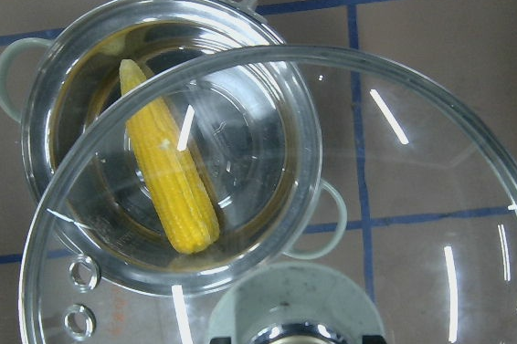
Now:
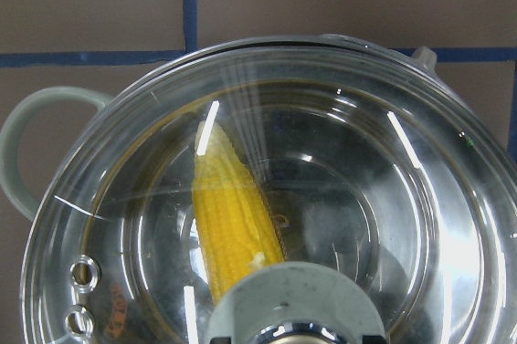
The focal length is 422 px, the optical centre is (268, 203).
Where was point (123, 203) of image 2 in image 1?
[75, 113]
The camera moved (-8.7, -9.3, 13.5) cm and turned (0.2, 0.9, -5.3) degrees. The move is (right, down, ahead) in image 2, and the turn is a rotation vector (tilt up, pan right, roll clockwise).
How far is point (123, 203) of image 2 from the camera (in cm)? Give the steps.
In image 1: (75, 113)
Lens distortion: small
Without the rotation = (75, 113) rotated by (-0.2, -0.9, 5.3) degrees = (76, 96)
Shift in y = 96 - 203 = -107 px
Pixels from centre = 96 - 203 = -107 px
Depth = (focal length * move down - pixels from centre * move ahead) / shift = (422 * (-9.3) - (-107) * 13.5) / (-107) = (-3924.6 - (-1444.5)) / (-107) = -2480.1 / (-107) = 23.2 cm
